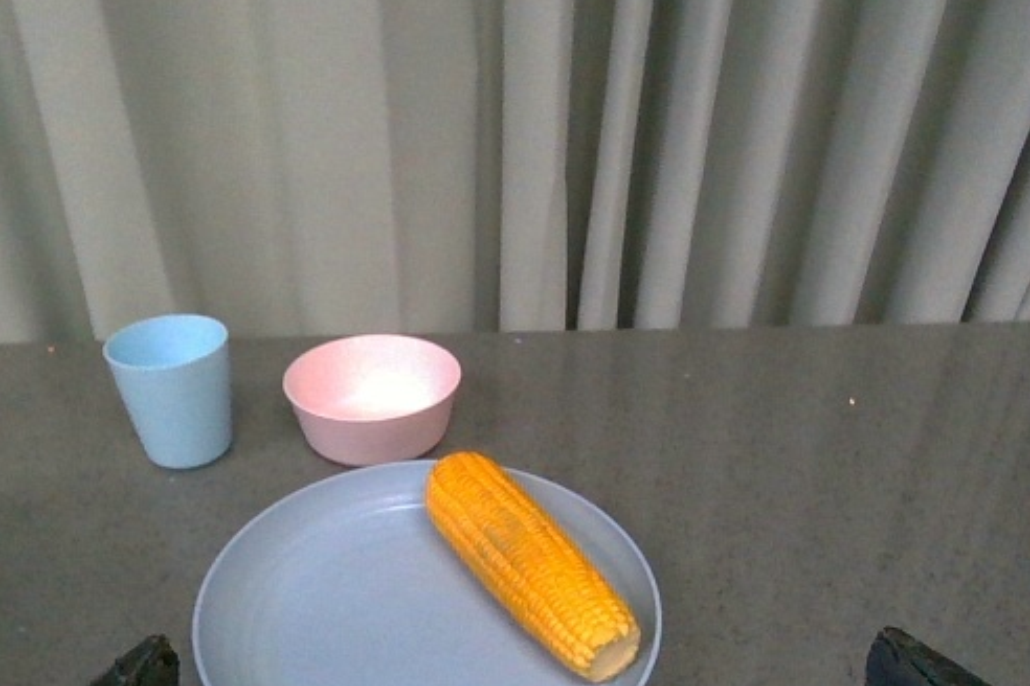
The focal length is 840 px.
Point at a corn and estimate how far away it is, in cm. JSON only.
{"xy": [518, 551], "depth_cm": 41.3}
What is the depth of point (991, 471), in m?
0.558
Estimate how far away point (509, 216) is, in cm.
67.6
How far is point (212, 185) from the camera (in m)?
0.684
